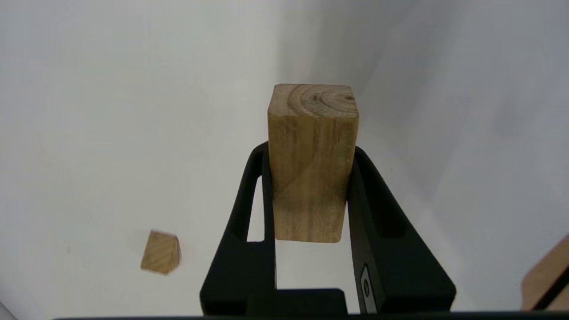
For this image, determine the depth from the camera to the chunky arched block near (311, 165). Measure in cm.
About 10.1 cm.
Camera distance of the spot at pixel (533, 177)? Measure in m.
About 0.173 m.
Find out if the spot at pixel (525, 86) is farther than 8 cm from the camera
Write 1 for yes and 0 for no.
1
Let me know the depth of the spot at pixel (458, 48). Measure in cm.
About 13.8 cm.
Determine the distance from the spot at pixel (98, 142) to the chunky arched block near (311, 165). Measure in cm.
About 17.7 cm.
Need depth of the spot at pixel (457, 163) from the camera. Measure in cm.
About 17.5 cm.
